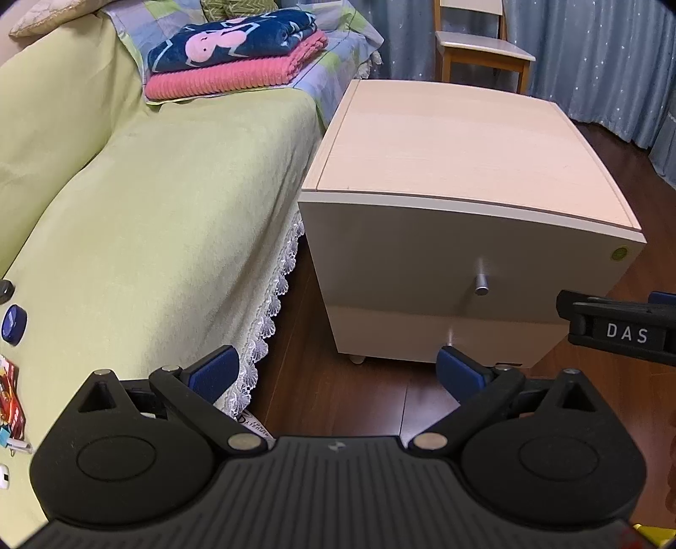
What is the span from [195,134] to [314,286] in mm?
458

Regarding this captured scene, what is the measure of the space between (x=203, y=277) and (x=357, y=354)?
0.33 m

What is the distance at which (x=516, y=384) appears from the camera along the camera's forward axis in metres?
0.08

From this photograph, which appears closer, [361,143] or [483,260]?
[483,260]

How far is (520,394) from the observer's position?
8.1cm

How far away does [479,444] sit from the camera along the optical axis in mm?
56

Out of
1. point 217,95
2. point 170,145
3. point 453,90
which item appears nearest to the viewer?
point 453,90

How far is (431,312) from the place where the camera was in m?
0.42

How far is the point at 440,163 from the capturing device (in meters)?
0.32

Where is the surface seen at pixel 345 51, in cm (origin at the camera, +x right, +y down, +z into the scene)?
(2.3, -87.4, 101.0)

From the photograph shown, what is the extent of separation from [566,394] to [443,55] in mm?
1339

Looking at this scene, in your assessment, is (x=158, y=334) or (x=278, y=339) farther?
(x=278, y=339)

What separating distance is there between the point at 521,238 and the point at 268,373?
57.1 centimetres

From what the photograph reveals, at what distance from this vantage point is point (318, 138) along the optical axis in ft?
2.72

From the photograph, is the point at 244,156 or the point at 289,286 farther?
the point at 289,286

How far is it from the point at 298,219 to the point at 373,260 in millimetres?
422

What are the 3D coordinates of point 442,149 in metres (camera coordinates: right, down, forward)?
(0.119, -0.146, 0.334)

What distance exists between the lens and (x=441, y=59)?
1.04 metres

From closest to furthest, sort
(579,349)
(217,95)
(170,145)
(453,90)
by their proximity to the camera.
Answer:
(453,90) → (170,145) → (579,349) → (217,95)

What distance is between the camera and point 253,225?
0.50 m

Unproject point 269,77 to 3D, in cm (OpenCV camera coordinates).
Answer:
(-18.5, -51.9, 69.6)

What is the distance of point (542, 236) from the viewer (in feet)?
0.90

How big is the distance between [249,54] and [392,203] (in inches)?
27.95
